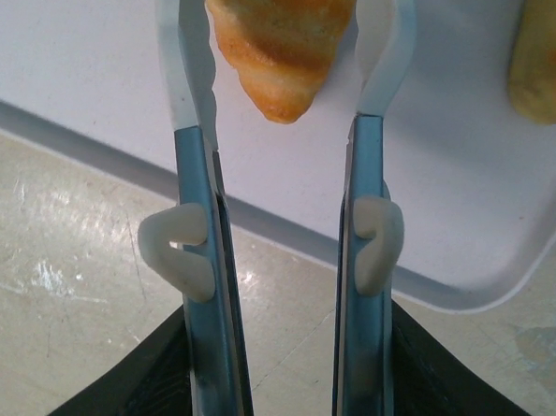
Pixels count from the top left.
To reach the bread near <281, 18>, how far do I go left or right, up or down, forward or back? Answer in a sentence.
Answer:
Head 0.3 centimetres to the left, 6.7 centimetres up and 7.6 centimetres forward.
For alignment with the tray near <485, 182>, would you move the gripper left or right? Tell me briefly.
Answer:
Right, judging by the image.
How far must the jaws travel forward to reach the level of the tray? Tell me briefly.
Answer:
Approx. 9.2 centimetres.
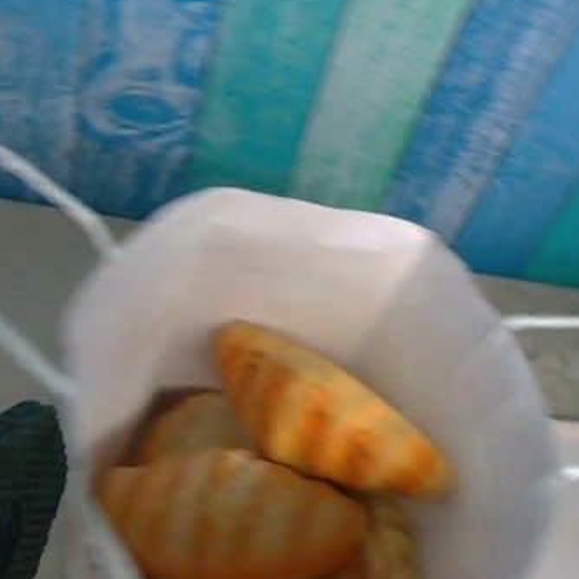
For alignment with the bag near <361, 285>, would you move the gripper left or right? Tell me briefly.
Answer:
Left, judging by the image.
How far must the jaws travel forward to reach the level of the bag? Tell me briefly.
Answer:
Approx. 24.4 centimetres.
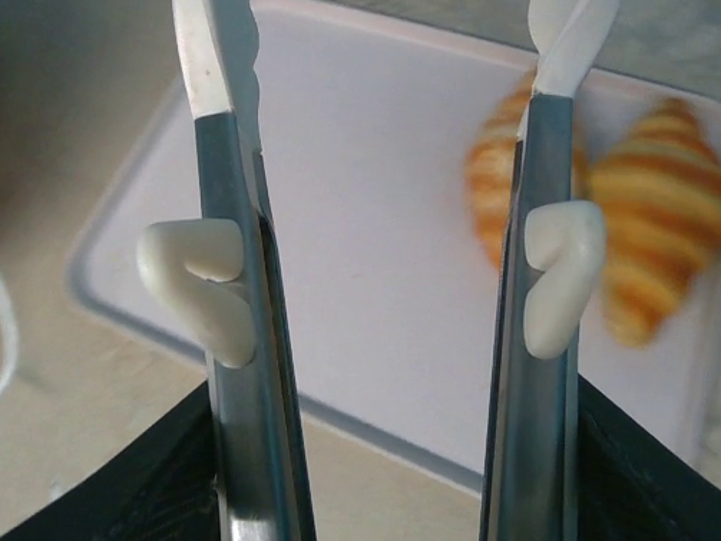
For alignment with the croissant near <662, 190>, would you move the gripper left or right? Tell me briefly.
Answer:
Right, judging by the image.
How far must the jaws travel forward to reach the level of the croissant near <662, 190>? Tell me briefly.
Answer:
Approx. 19.5 centimetres.
